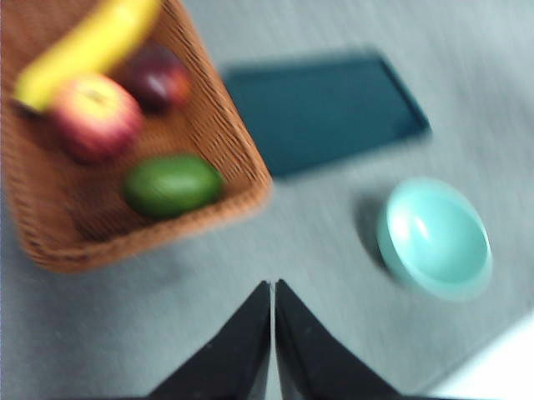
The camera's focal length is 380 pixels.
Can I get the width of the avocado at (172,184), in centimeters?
5.4 cm or so.

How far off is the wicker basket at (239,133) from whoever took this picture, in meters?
0.361 m, roughly.

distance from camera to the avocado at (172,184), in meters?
I'd estimate 0.319 m.

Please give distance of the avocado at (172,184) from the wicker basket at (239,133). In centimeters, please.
8.4 cm or so.

